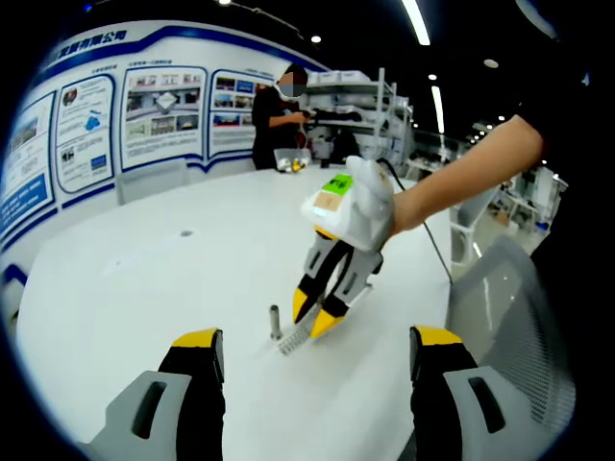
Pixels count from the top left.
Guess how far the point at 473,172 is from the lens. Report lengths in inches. 7.1 inches
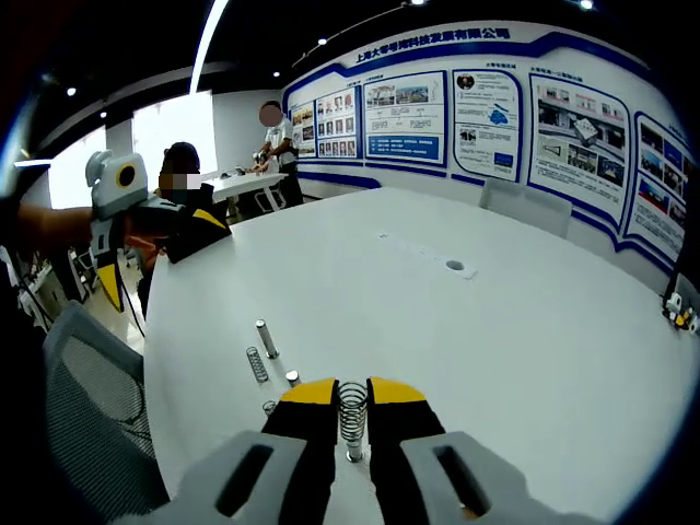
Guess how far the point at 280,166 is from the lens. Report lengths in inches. 94.7 inches
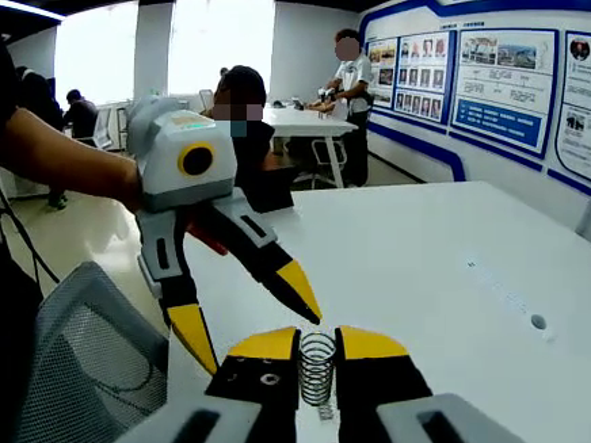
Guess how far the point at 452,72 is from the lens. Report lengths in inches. 93.7 inches
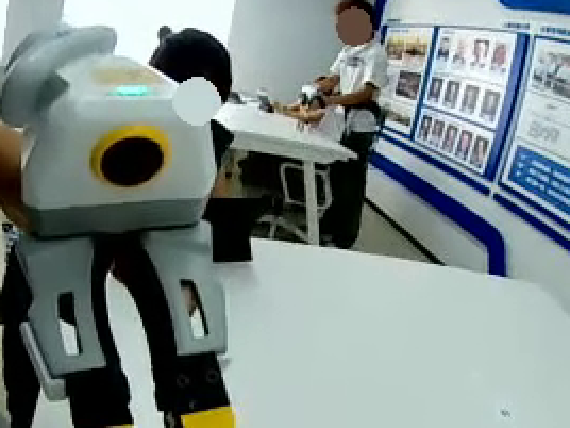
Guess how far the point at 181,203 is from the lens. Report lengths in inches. 7.1 inches
